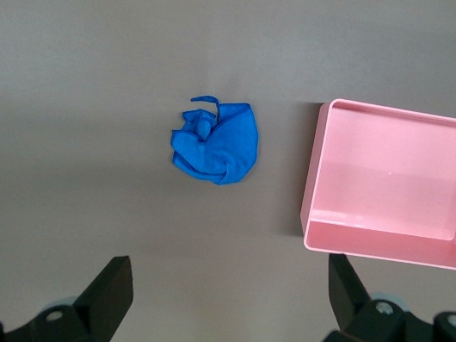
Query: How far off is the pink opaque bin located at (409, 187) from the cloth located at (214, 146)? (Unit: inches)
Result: 14.6
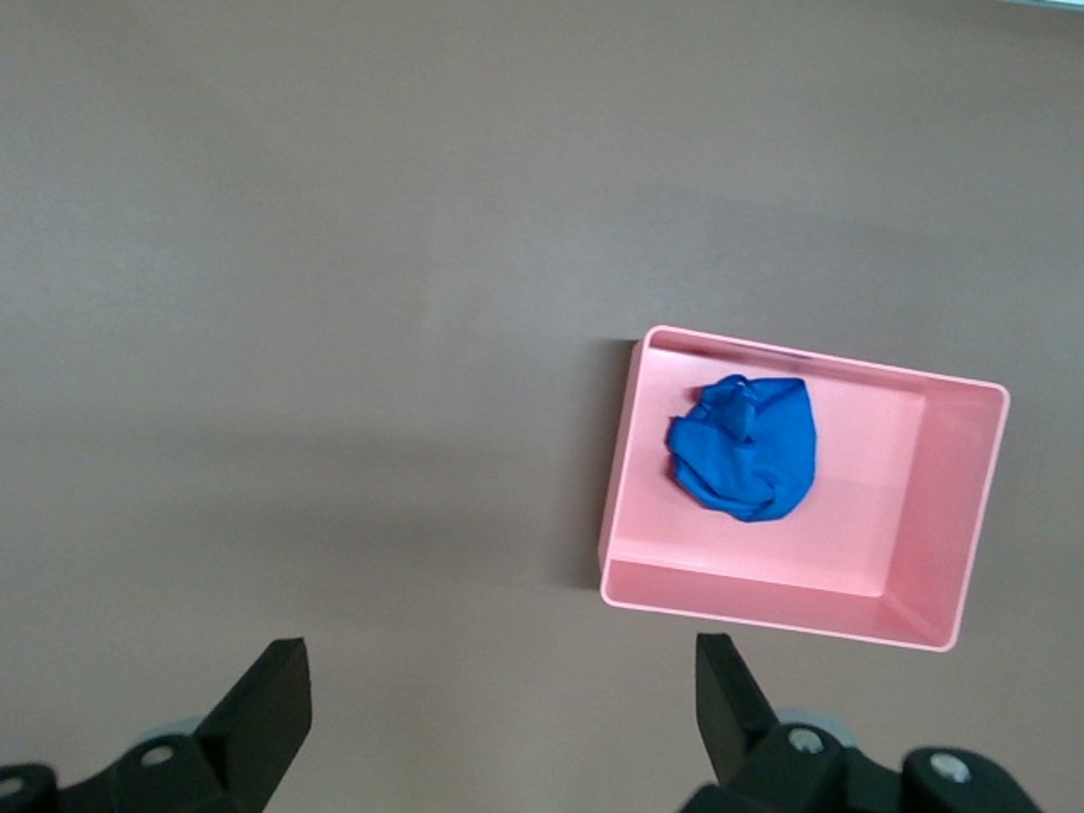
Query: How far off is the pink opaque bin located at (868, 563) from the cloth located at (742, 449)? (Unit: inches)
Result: 8.2
